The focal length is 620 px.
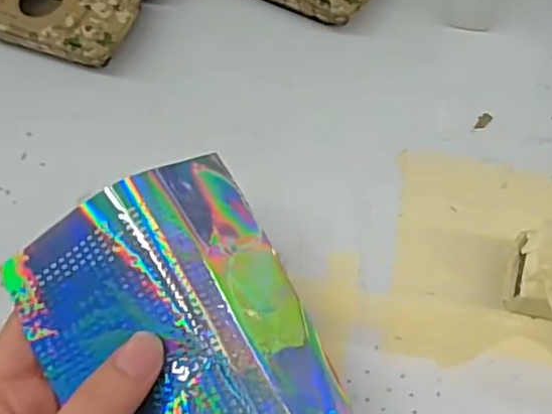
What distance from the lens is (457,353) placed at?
27.1 centimetres

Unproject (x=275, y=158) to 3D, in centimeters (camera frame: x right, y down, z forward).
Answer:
(0.1, -2.6, 32.3)

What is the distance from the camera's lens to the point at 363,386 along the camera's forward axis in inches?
10.82

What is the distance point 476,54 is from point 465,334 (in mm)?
148

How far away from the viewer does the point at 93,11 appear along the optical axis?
0.343m

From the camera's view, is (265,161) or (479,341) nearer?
(479,341)

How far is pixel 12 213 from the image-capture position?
0.337 metres

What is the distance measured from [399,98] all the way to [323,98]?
0.133 feet

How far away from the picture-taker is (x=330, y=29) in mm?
335

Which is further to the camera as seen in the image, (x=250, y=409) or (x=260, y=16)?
(x=260, y=16)

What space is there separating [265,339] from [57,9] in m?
0.225

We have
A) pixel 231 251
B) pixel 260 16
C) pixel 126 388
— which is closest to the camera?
pixel 126 388

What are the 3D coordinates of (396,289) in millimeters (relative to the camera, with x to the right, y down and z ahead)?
(57, 38, 286)

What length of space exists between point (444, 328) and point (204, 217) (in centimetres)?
11.8

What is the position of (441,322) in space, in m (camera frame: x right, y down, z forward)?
(0.076, 0.052, 0.276)

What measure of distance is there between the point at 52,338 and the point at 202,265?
0.064 metres

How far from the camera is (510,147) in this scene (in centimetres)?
29.9

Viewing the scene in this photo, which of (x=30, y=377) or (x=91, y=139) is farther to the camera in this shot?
(x=91, y=139)

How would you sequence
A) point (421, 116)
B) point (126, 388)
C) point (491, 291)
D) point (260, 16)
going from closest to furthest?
1. point (126, 388)
2. point (491, 291)
3. point (421, 116)
4. point (260, 16)

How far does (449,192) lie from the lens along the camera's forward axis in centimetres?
29.7

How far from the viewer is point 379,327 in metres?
0.282

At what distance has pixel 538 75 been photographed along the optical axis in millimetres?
307

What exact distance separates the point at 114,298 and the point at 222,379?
0.171 ft
